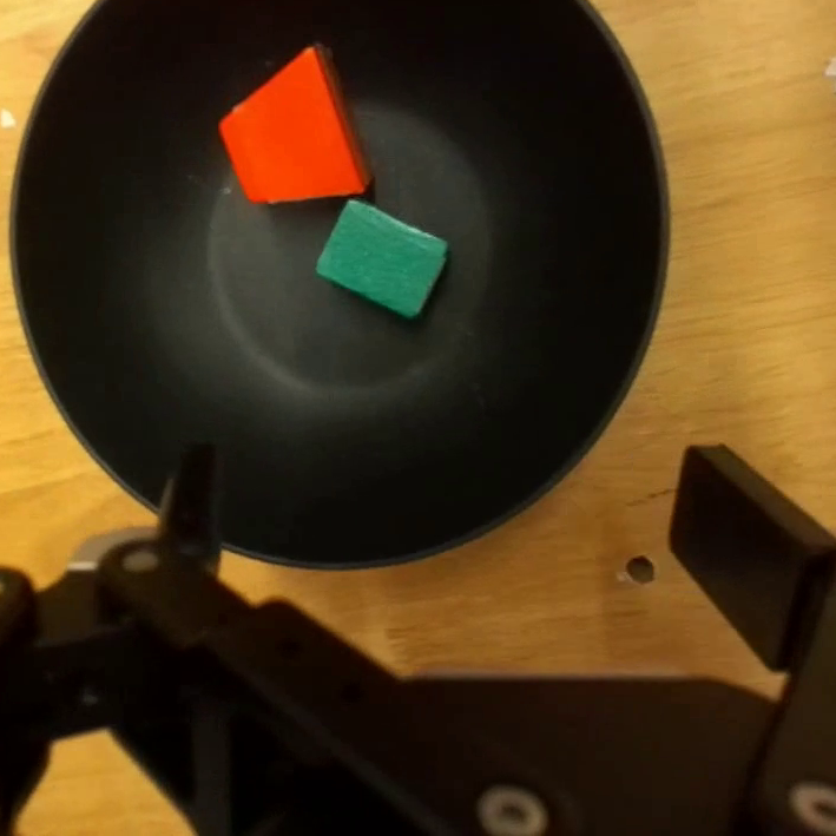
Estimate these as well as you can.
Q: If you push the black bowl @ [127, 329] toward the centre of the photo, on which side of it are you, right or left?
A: left
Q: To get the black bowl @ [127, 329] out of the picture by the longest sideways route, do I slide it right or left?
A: right
